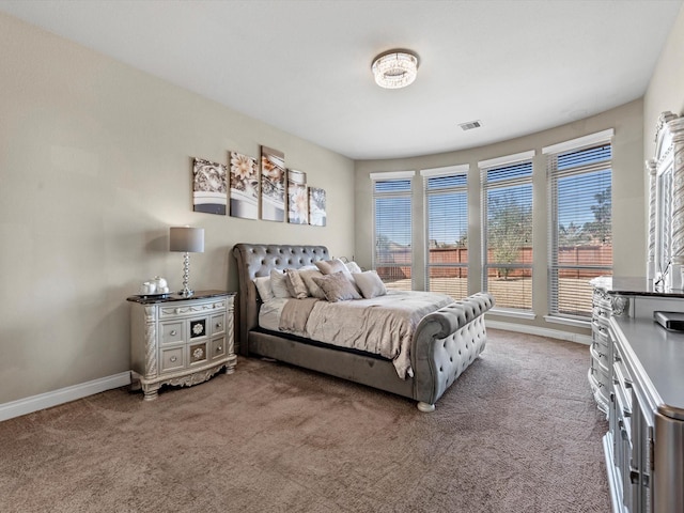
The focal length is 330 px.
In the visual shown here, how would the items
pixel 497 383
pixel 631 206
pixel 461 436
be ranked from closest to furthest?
1. pixel 461 436
2. pixel 497 383
3. pixel 631 206

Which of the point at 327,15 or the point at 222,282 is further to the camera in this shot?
the point at 222,282

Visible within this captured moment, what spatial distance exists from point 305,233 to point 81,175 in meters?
2.82

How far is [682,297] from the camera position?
165 centimetres

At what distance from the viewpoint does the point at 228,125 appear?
3891mm

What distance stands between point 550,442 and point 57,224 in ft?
13.0

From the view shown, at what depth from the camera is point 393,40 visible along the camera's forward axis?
2.63 meters

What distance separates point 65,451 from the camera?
200cm

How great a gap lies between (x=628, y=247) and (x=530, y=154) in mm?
1777

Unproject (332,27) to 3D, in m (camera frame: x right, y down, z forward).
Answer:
(-0.07, -1.74, 2.48)

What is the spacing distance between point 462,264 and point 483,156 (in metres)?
1.78

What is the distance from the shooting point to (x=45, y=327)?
8.49ft

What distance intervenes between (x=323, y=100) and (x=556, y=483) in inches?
150

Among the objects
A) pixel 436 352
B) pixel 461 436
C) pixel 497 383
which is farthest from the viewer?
pixel 497 383

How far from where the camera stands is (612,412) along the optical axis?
172 centimetres

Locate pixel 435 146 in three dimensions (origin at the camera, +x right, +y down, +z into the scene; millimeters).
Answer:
(1524, -1785, 5320)

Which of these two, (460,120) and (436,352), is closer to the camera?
(436,352)

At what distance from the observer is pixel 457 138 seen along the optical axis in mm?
4910

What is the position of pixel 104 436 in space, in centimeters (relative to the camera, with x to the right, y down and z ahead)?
(-158, 119, 217)

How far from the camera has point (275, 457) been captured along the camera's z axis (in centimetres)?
195

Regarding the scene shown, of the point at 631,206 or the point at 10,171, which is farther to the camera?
the point at 631,206

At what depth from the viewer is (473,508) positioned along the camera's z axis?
1.56 metres

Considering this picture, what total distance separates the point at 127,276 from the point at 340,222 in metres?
3.48
